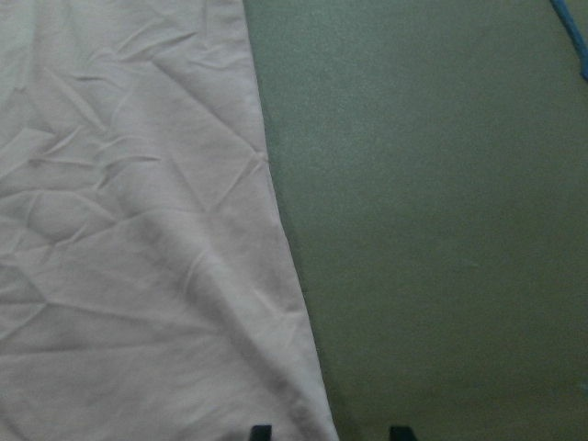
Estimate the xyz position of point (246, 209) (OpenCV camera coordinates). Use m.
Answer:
(-0.021, -0.004, 0.183)

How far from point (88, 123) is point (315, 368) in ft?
0.49

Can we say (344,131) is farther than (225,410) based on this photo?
Yes

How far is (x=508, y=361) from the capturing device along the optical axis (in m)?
0.17

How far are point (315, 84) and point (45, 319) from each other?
158mm

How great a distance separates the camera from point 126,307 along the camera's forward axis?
0.17 m

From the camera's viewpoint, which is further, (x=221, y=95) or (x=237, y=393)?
(x=221, y=95)

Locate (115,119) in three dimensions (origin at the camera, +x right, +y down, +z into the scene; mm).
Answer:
(-84, -47, 199)

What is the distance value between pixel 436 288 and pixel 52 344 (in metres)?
0.15

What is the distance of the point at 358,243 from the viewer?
181mm

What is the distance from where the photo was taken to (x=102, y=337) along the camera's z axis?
166 mm

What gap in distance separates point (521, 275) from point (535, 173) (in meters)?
0.05

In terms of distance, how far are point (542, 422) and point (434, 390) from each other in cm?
4.1

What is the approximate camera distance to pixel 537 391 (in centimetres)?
16.1

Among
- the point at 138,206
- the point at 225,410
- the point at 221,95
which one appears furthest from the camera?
the point at 221,95

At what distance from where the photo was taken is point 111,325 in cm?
16.7

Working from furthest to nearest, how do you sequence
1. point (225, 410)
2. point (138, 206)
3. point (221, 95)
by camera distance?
point (221, 95)
point (138, 206)
point (225, 410)

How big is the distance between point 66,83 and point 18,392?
0.460ft

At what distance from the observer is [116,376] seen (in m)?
0.16

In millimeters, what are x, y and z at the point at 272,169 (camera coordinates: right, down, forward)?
(-10, -23, 193)

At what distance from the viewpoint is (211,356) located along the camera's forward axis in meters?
0.16

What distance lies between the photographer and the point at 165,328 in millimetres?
167

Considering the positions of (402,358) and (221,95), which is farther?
(221,95)
